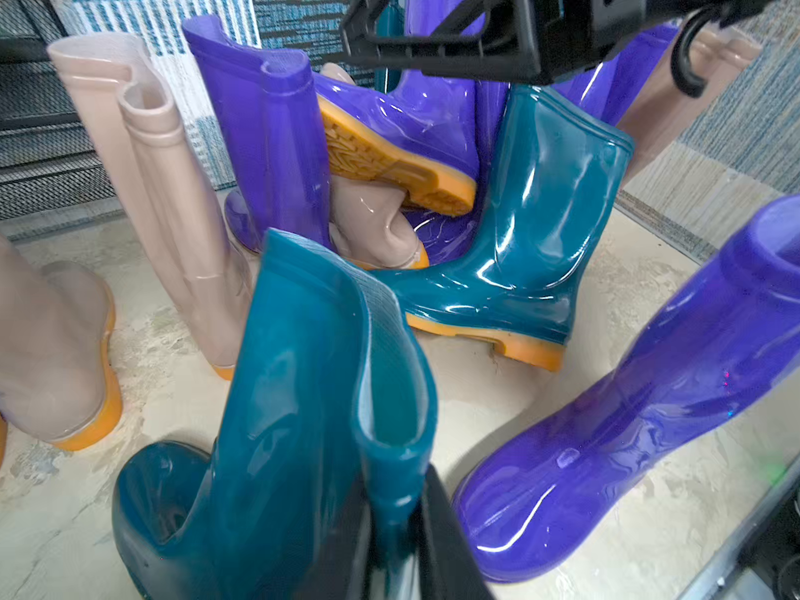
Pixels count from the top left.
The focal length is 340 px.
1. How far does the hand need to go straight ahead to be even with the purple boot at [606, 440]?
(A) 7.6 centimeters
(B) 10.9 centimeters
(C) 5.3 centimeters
B
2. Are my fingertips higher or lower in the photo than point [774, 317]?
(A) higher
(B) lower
B
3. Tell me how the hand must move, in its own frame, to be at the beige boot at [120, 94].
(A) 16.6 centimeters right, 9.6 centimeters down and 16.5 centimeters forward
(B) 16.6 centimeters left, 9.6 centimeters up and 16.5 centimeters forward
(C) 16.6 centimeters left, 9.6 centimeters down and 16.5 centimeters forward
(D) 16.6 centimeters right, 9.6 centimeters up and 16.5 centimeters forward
B
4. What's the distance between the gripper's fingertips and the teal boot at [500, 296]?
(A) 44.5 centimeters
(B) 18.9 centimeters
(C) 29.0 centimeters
C
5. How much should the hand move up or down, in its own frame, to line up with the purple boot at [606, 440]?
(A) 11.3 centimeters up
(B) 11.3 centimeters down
B
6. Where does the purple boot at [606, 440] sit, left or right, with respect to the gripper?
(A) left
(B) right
B
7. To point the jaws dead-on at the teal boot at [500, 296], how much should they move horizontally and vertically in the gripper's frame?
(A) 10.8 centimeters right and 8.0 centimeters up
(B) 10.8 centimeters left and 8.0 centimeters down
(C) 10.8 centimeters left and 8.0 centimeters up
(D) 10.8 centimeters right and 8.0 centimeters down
D
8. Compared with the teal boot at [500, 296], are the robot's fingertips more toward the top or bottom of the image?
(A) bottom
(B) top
A
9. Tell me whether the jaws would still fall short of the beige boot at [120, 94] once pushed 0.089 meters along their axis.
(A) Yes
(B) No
A
